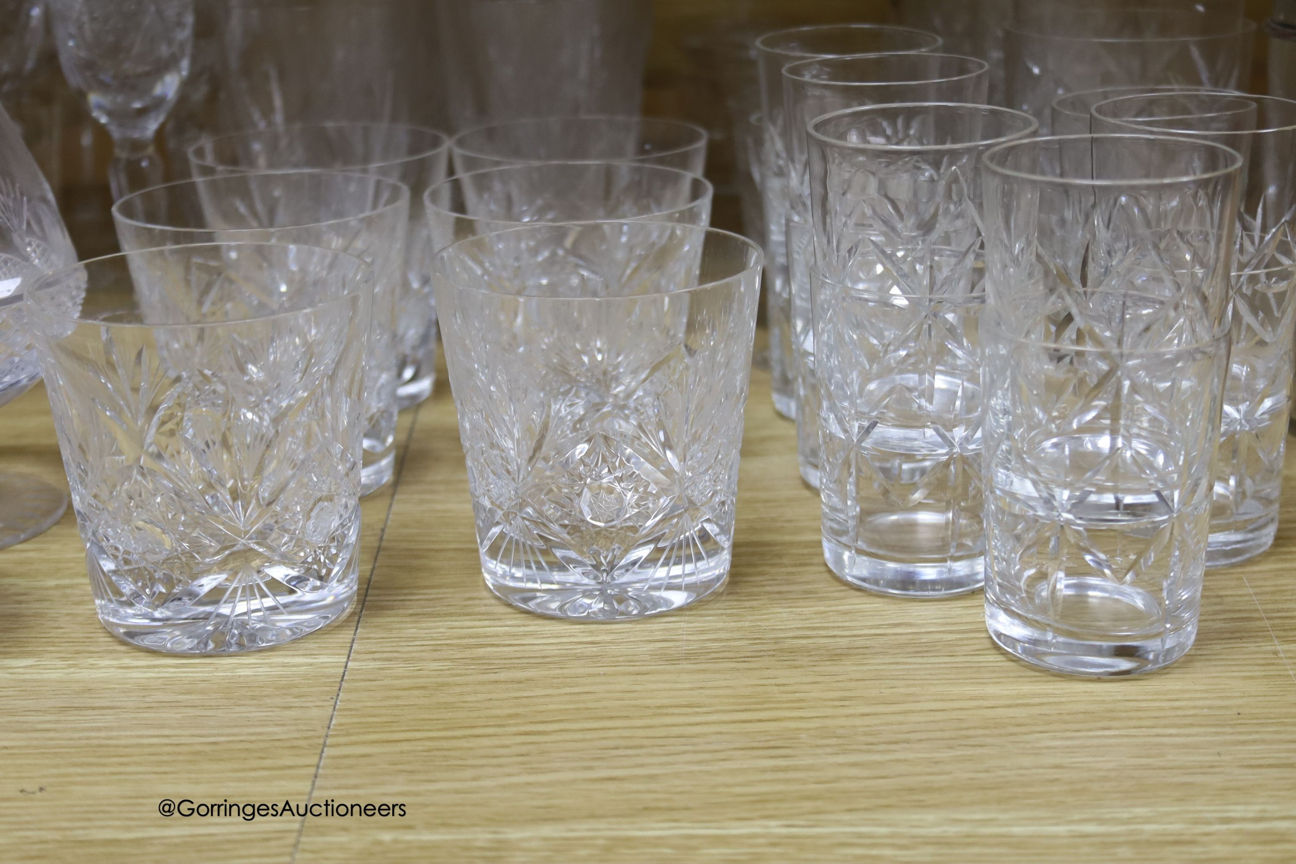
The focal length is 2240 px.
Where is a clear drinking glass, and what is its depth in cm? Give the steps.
Position in the image: (1104, 392)
Edges: (1089, 671), (1116, 139)
Apparent size = √((1116 − 1089)² + (671 − 139)²) = 533 px
Real size ≈ 13.2 cm
Depth = focal length × real size / apparent size = 2240 × 13.2 / 533 = 55.5 cm
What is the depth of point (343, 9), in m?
0.77
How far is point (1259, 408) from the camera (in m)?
0.63
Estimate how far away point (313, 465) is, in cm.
59.3
